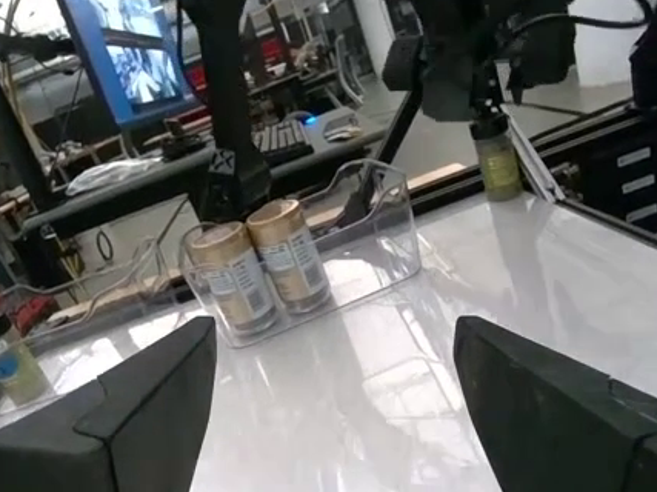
closer one (the spot at (428, 6), the spot at (146, 125)) = The spot at (428, 6).
